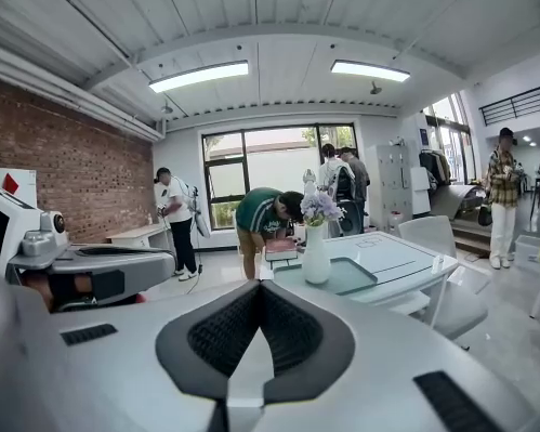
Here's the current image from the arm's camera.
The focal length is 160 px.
- Please report the distance between the lens and pixel <316, 157>. Answer in a sentence.
- Pixel <316, 157> sits 3.39 m from the camera.
- Locate the vase and estimate the distance from the camera (m). It may not be in the frame, in which case answer "None".
- <315, 246>, 0.53 m
